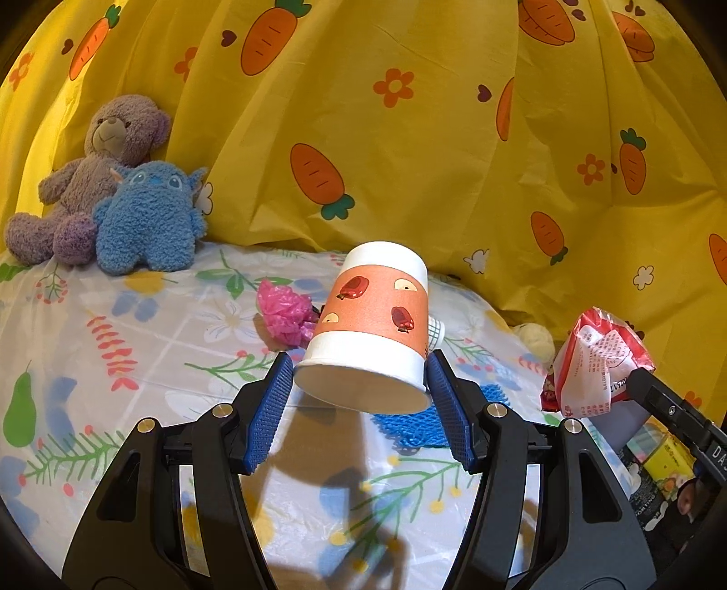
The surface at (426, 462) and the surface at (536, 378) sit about 10.7 in from each other.
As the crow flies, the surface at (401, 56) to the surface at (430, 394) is 21.5 in.
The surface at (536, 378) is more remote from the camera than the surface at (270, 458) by 7.3 in.
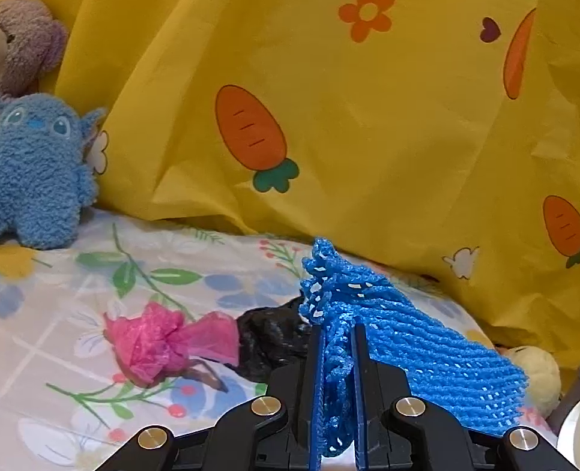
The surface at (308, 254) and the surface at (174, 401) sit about 11.9 in from each other.
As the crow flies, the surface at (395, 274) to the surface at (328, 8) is 15.8 in.
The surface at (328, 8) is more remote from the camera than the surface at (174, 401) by 6.7 in.
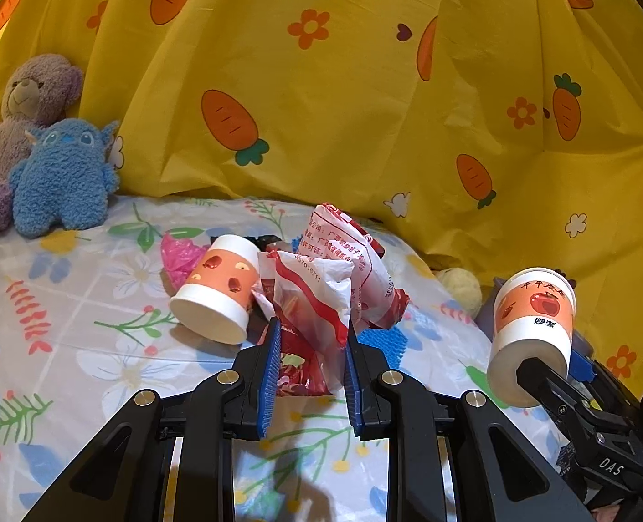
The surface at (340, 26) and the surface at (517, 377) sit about 19.9 in from each other.
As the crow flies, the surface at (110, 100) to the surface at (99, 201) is 7.6 in.
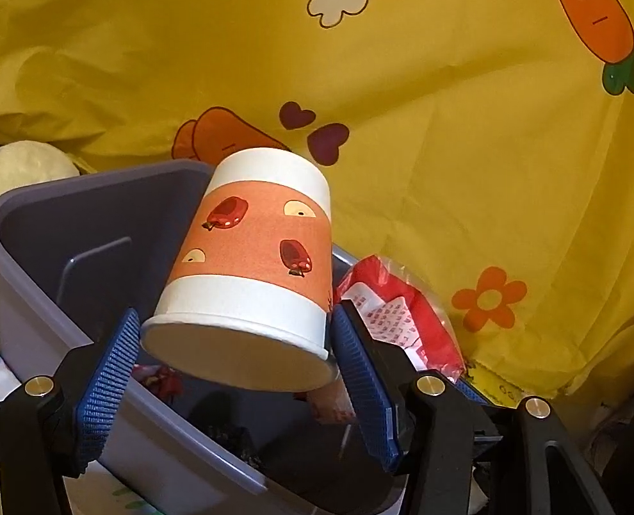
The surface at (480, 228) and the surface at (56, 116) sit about 19.6 in from each other.
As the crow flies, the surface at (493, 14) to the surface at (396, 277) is 11.6 in.
